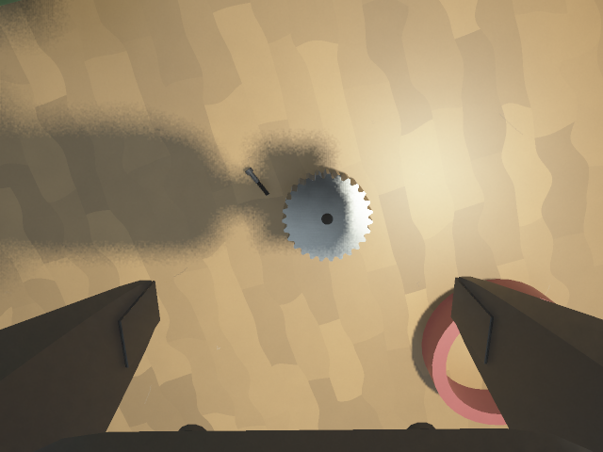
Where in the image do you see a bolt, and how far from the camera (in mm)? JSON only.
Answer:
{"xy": [256, 180], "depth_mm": 236}

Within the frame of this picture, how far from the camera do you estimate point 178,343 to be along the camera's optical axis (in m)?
0.272

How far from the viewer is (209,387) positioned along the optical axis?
0.921 ft

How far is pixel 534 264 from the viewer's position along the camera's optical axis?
0.250 metres

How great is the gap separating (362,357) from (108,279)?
0.589 ft

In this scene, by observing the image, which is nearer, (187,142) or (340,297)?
(187,142)

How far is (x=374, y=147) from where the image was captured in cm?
23.3

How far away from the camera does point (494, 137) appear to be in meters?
0.230

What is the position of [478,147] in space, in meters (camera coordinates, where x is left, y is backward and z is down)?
(-0.105, -0.231, -0.047)

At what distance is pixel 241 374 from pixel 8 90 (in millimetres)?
230

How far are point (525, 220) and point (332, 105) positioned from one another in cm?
13.9

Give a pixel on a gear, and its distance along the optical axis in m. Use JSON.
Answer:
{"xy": [326, 229], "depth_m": 0.224}

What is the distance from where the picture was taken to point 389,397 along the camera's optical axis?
0.280m

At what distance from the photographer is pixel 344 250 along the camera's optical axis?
0.228 m

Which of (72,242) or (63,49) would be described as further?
(72,242)

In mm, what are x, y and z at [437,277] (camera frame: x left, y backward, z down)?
(-89, -254, 33)

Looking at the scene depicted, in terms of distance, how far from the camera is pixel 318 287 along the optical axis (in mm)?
258

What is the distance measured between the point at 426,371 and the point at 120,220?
23.0 cm
